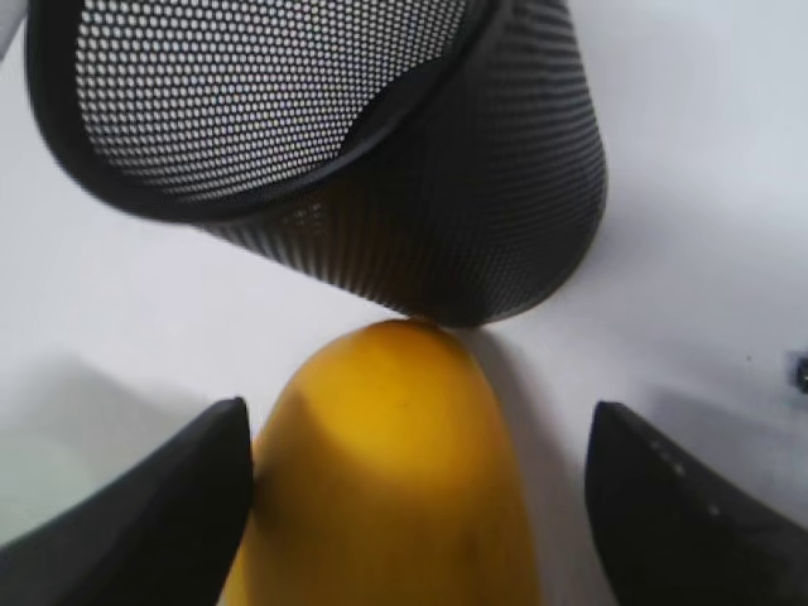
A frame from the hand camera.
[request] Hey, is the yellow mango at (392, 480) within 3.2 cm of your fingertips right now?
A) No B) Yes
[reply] B
